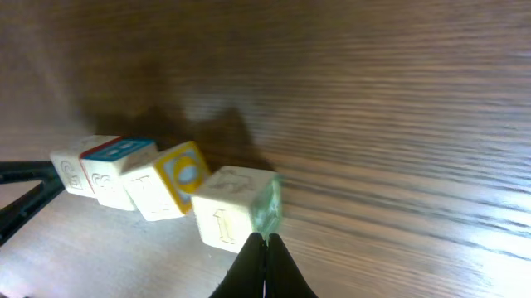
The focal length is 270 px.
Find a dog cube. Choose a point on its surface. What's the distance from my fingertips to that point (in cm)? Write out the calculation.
Where the fingertips would meet: pixel (262, 246), depth ≈ 9.5 cm
Dog cube: pixel (236, 198), depth ≈ 11.2 cm
Ahead = object depth − fingertip depth = 11.2 − 9.5 = 1.7 cm
Right of the fingertips ≈ -1.1 cm
Down from the fingertips ≈ -1.4 cm
Straight-line distance = √(ahead² + right² + down²) = √(1.7² + (-1.1)² + (-1.4)²) = 2.5 cm
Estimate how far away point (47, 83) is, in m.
0.19
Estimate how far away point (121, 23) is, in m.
0.14
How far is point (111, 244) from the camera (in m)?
0.25
